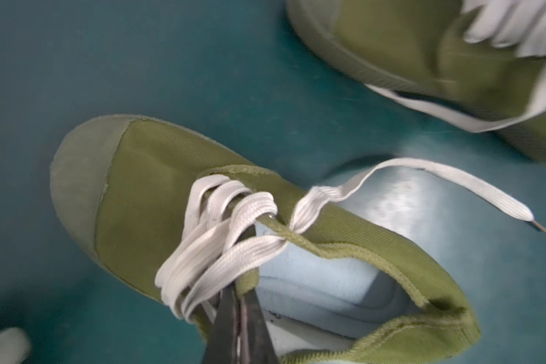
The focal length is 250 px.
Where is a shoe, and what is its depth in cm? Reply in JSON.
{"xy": [360, 300], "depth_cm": 16.4}
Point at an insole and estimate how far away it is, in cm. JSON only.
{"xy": [338, 295], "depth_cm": 16.4}
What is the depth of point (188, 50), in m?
0.19
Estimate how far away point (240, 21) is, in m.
0.20
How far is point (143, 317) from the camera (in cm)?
17.7
